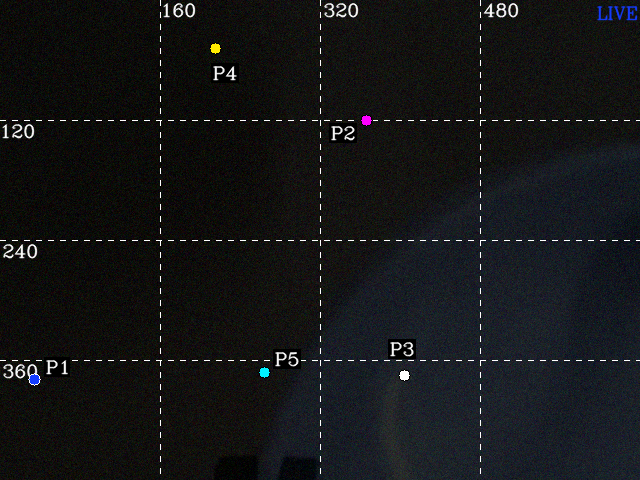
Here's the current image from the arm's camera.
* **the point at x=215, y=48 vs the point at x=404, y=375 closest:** The point at x=404, y=375
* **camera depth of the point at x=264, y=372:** 293 mm
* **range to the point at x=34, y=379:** 278 mm
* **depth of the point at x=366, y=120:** 274 mm
